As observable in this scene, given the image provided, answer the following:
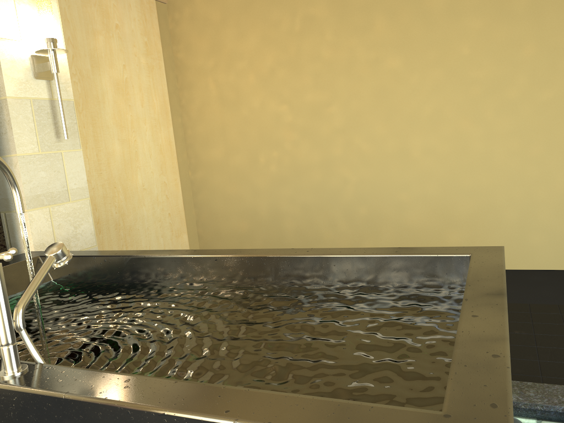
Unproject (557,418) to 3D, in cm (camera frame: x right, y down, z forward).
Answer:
(103, 81, 183)

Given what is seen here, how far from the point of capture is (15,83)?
267 cm

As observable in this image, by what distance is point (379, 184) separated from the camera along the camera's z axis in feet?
13.1

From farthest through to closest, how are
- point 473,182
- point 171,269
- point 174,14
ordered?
point 174,14 → point 473,182 → point 171,269

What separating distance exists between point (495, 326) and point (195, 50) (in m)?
4.05

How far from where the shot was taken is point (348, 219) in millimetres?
4139

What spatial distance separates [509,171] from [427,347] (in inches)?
112

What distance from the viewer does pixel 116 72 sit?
3.85 m

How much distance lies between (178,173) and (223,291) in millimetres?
2923

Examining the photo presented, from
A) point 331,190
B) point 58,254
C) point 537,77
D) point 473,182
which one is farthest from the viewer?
point 331,190

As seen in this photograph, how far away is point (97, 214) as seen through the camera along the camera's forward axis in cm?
360

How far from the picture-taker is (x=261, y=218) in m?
4.47

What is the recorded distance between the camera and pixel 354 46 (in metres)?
3.89

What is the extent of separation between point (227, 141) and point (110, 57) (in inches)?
47.9

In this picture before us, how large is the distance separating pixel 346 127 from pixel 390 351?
3.04 m

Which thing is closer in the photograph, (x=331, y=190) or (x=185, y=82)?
(x=331, y=190)

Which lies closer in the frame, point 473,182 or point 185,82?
point 473,182

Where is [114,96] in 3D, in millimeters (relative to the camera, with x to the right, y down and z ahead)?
(-1307, -839, 3817)

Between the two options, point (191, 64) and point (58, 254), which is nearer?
point (58, 254)

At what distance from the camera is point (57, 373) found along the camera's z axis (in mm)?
962

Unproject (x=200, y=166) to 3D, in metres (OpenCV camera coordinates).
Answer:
(-0.78, -0.36, 4.64)

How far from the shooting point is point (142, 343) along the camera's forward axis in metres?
1.35

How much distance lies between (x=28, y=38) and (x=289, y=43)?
6.71ft
